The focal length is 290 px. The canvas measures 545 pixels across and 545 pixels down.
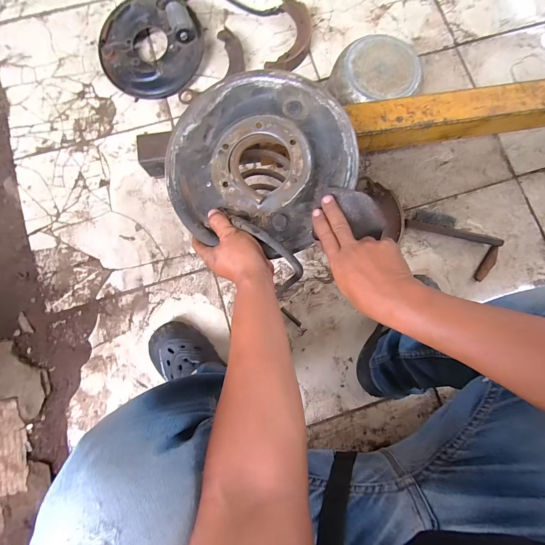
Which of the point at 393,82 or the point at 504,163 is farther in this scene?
the point at 504,163

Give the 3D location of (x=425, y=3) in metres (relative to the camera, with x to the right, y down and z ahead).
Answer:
(0.424, -0.743, 0.774)

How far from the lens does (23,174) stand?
0.712 meters

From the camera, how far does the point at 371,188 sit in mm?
692

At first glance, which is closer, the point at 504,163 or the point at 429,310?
the point at 429,310

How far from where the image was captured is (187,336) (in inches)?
24.41

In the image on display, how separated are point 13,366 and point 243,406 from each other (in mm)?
666

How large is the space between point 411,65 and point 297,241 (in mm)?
545

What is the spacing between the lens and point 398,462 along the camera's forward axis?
35.1 cm

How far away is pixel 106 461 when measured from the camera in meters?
0.220

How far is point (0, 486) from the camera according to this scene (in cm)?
60.4

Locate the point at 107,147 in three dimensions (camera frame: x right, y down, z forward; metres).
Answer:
(-0.411, -0.314, 0.727)

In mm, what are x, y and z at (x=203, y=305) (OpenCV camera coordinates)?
(-161, 76, 681)

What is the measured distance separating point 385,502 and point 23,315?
79.5 cm

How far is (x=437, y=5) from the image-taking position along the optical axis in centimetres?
77.5

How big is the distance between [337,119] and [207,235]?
24.2cm

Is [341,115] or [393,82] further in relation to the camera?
[393,82]

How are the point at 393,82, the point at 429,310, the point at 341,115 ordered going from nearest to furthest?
the point at 429,310, the point at 341,115, the point at 393,82

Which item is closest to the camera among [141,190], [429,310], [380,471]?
[429,310]

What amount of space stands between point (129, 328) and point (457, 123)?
82.9 centimetres

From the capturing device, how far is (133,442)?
24.1cm

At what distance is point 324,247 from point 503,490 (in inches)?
11.74

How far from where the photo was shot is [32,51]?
2.436 feet
